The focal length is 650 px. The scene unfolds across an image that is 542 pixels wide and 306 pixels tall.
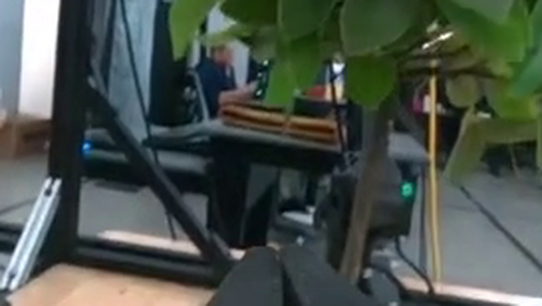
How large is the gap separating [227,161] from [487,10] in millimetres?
1106

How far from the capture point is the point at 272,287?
86 millimetres

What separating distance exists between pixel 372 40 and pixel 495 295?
0.785 m

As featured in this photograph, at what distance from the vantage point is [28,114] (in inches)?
242.05

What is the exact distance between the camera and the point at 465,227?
204.80 inches

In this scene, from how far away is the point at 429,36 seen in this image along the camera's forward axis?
0.695ft

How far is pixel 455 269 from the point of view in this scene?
4.016 metres

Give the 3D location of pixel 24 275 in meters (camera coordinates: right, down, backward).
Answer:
(-0.279, 0.138, -0.704)

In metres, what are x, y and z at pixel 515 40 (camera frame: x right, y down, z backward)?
(0.074, -0.034, -0.203)

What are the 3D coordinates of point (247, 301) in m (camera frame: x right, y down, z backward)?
(-0.003, 0.019, -0.081)

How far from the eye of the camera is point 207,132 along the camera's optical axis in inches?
50.60

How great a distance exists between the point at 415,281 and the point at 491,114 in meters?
0.675

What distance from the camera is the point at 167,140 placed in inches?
56.01

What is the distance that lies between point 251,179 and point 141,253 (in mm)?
495

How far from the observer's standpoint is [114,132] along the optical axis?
789mm

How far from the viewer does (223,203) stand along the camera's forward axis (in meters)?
1.293
